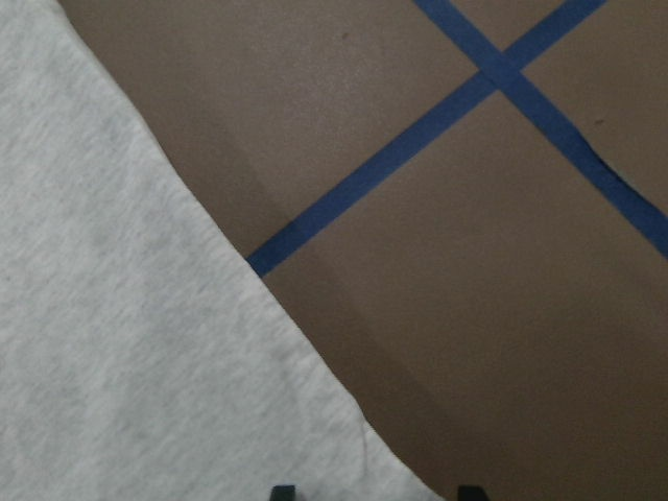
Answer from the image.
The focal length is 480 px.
[request] Where along the depth axis is the point at [635, 479], counting from the camera?
(A) 31.1 centimetres (B) 14.7 centimetres
[reply] (B)
[request] If I'm looking through this camera, how far away is the point at [462, 435]?
(A) 15.8 centimetres (B) 7.4 centimetres
[reply] (A)
[request] camera distance: the point at [434, 350] less than the point at [100, 108]?
(A) Yes (B) No
[reply] (A)
[request] What is the distance between the camera and the point at [513, 237]?
(A) 23.3 centimetres (B) 16.6 centimetres
[reply] (B)
[request] depth from camera for the point at [144, 134]
(A) 10.5 centimetres (B) 18.2 centimetres
[reply] (B)
[request] Checking: how far is the point at [462, 435] from the point at [439, 451]?
[reply] 0.9 centimetres
[request] So how far away from us is the point at [439, 451] in this picture?
(A) 24.0 centimetres (B) 10.4 centimetres (C) 15.8 centimetres
[reply] (C)
